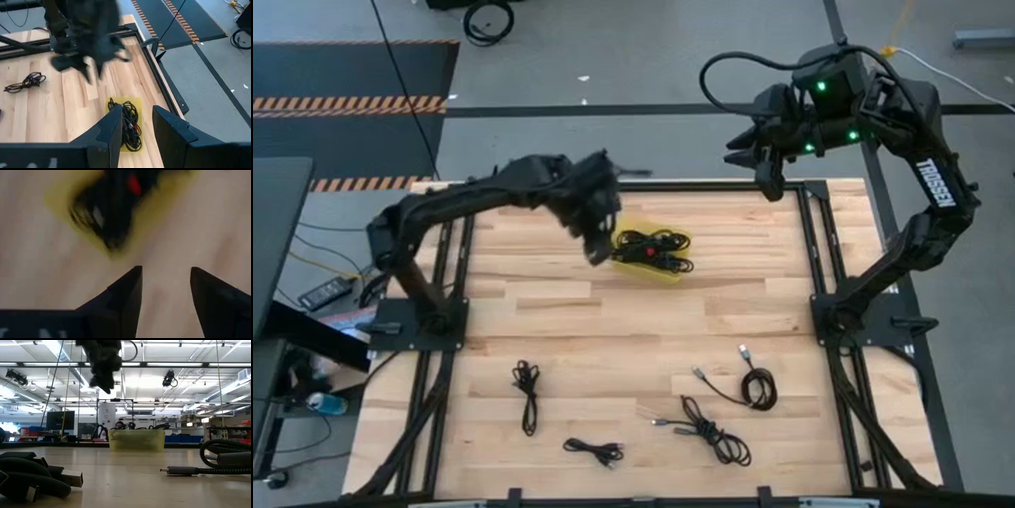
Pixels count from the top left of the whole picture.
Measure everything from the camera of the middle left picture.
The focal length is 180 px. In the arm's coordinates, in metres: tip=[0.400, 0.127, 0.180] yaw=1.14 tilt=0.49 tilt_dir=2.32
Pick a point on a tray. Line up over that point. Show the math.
Tray: at (61, 198)
Where the gripper would land: (135, 268)
Error right in the image: about -0.116 m
Error up in the image: about 0.105 m
Image right, in the arm's axes = (cos(yaw), sin(yaw)) = (cos(1.14), sin(1.14)) = (0.418, 0.909)
Image up, in the arm's axes = (-sin(yaw), cos(yaw)) = (-0.909, 0.418)
Move = error right * image right + error up * image up = -0.116 * (0.418, 0.909) + 0.105 * (-0.909, 0.418) = (-0.144, -0.062) m
New position = tip + move = (0.400, 0.127) + (-0.144, -0.062) = (0.256, 0.065) m
Length of the move = sqrt((-0.144)^2 + (-0.062)^2) = 0.157 m
Lined up before the move (within 0.02 m)? 0.157 >= 0.02, so no
